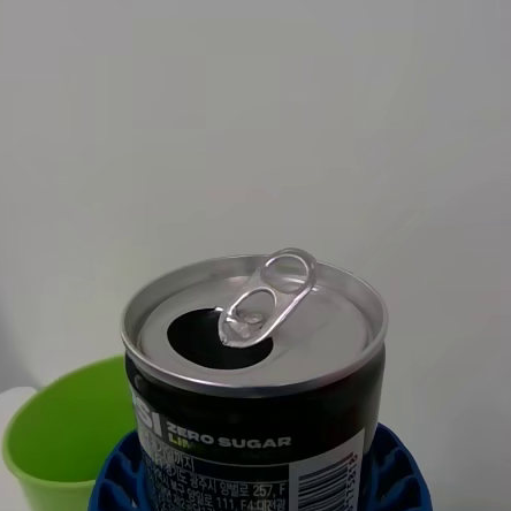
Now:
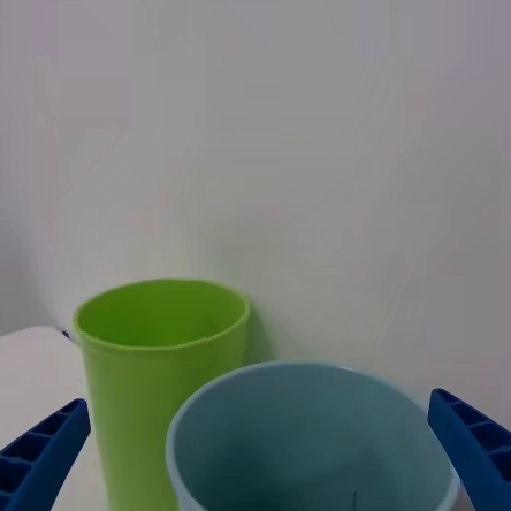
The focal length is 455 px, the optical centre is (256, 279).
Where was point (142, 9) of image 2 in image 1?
[47, 41]
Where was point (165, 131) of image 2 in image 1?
[97, 183]
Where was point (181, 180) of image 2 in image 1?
[124, 238]
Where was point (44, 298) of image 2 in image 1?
[17, 357]
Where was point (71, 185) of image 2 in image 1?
[18, 242]
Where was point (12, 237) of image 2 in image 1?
out of view
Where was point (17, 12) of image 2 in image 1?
out of view
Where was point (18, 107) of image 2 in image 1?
out of view
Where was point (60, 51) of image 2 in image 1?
out of view
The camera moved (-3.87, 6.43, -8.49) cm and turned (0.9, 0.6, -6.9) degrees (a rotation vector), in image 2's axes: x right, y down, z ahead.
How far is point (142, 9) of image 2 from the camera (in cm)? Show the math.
In image 1: (47, 41)
Lens distortion: small
Without the rotation = (47, 41) rotated by (-0.9, -0.6, 6.9) degrees = (73, 25)
Shift in x = 73 - 142 = -69 px
Pixels from centre = 73 - 256 = -183 px
Depth = (focal length * move right - pixels from centre * move ahead) / shift = (455 * (-3.87) - (-183) * (-8.49)) / (-69) = (-1760.85 - 1553.67) / (-69) = -3314.52 / (-69) = 48.0 cm
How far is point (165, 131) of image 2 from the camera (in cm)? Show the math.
In image 1: (97, 183)
Lens distortion: small
Without the rotation = (97, 183) rotated by (-0.9, -0.6, 6.9) degrees = (104, 171)
Shift in x = 104 - 165 = -61 px
Pixels from centre = 104 - 256 = -152 px
Depth = (focal length * move right - pixels from centre * move ahead) / shift = (455 * (-3.87) - (-152) * (-8.49)) / (-61) = (-1760.85 - 1290.48) / (-61) = -3051.33 / (-61) = 50.0 cm
